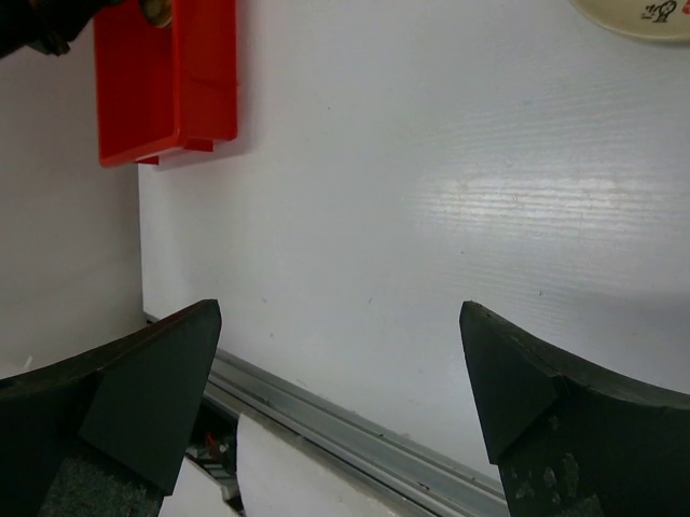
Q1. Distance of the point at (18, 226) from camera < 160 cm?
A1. yes

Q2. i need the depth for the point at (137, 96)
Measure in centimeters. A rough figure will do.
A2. ~65 cm

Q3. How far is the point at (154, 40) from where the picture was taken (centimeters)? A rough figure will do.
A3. ~64 cm

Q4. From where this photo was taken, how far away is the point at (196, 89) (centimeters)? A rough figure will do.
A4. ~45 cm

